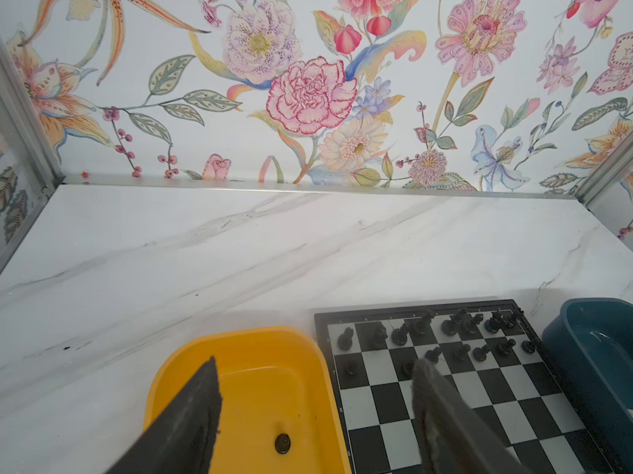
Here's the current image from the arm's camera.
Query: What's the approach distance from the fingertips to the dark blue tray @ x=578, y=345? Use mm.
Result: 195
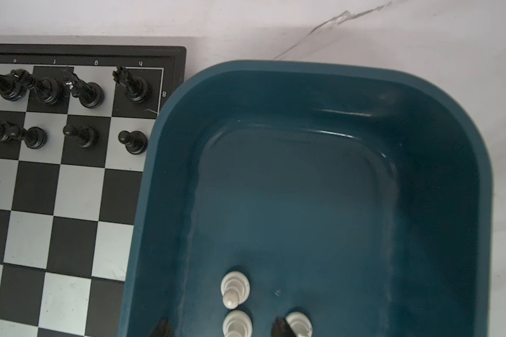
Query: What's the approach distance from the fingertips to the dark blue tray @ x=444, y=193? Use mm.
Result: 66
